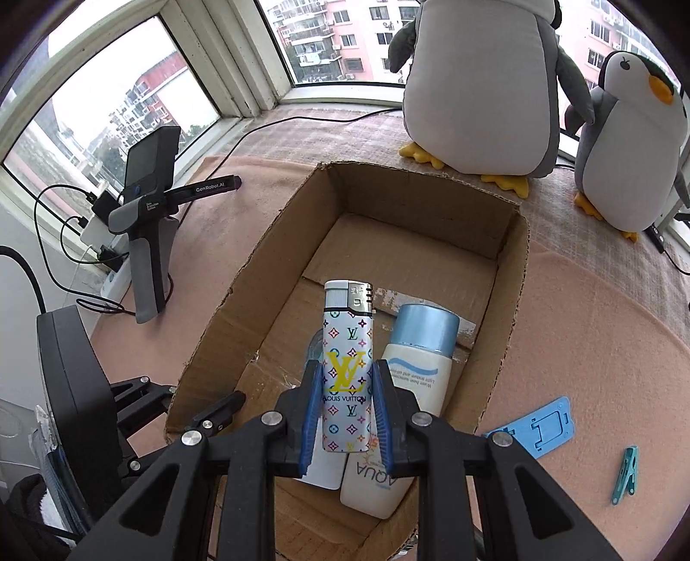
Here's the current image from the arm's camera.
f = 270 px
- is the point at (361, 433) further away than 5 cm from cam
True or false?
- True.
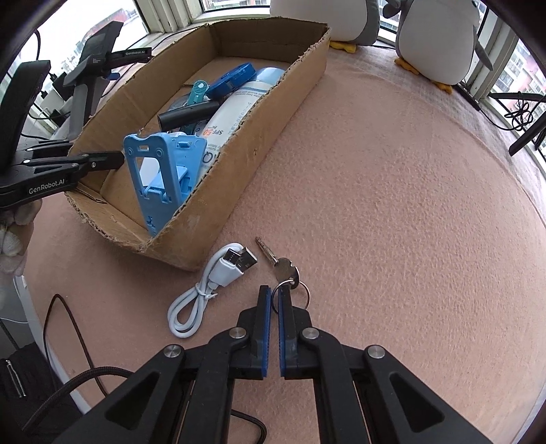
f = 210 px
- is the point at (405, 185) further away than 8 cm from cam
True or false?
- True.
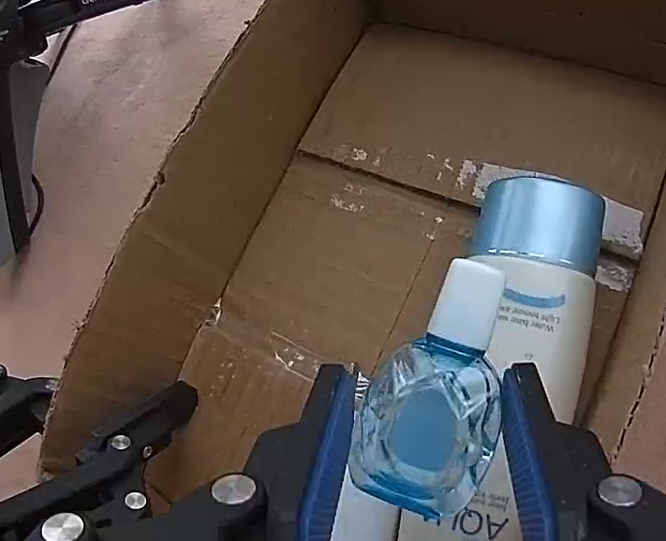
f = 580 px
- is the point at (66, 291) further away than 50 cm from cam
True or false?
- False.
